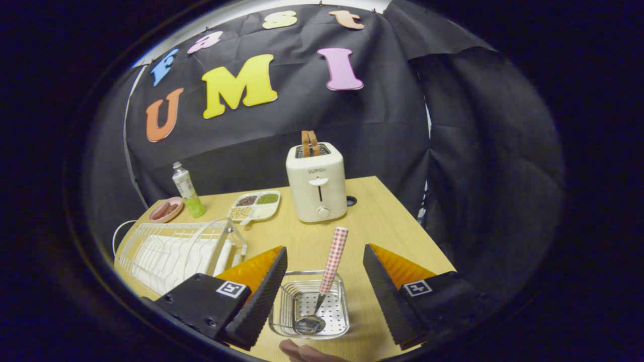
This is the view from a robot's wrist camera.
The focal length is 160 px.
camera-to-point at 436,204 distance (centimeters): 67
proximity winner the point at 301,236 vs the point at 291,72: point at 301,236
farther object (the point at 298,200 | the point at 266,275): point at 298,200
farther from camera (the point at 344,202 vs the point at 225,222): point at 344,202
